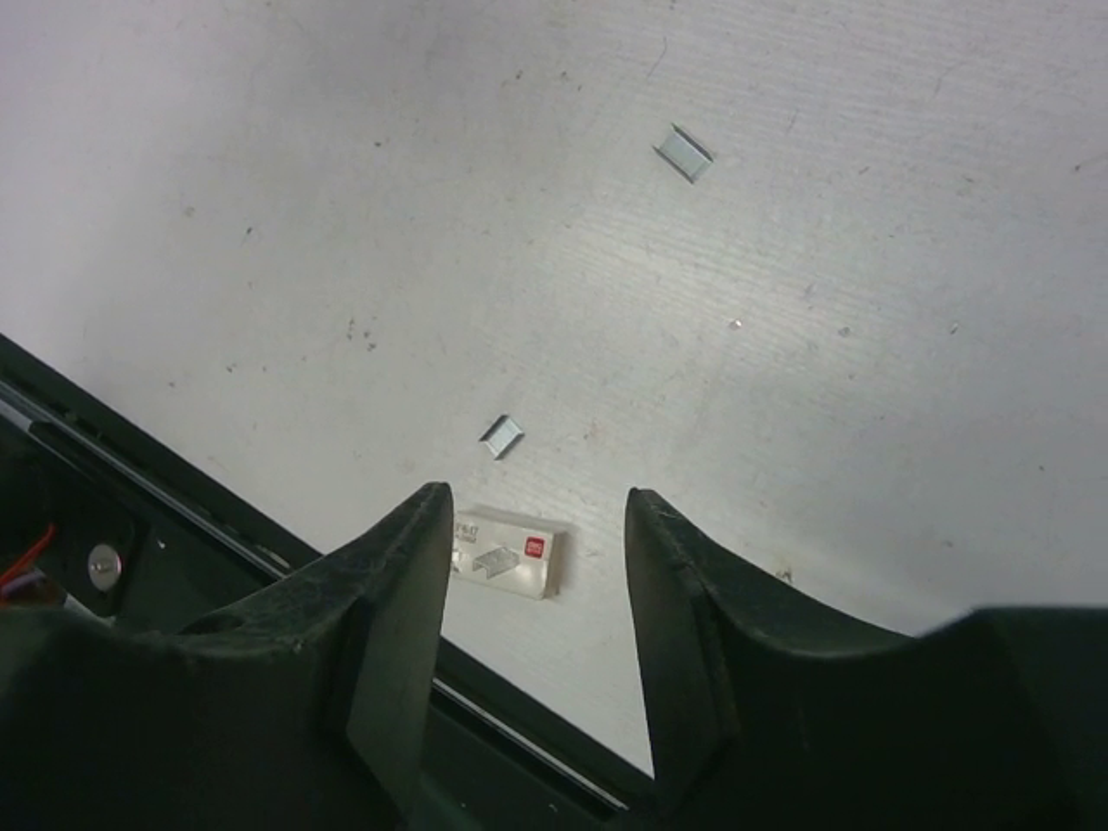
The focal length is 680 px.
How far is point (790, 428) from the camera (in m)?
0.275
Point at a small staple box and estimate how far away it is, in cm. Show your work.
Pixel: (506, 549)
Endpoints: (497, 588), (513, 515)
Size in pixels = √((513 − 497)² + (588 − 515)²) = 75 px
Physical size ≈ 3.3 cm
Distance = focal length × physical size / size in pixels = 680 × 3.3 / 75 = 29.9 cm
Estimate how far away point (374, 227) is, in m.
0.359
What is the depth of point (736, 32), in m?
0.289
